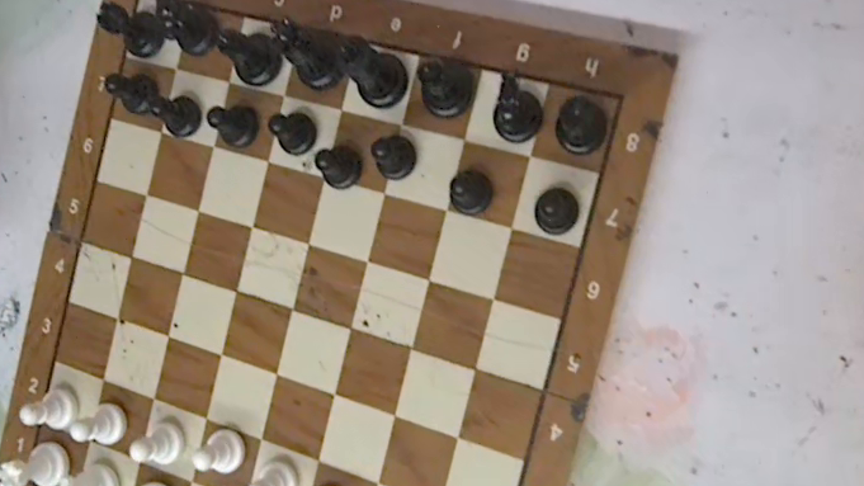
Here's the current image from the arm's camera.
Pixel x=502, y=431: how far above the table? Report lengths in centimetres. 1.6
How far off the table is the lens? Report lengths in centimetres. 32.9
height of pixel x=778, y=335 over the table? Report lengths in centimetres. 0.0
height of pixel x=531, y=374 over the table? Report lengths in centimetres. 1.6
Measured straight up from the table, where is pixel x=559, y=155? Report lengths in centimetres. 1.5
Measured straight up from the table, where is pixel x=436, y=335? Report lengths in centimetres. 1.6
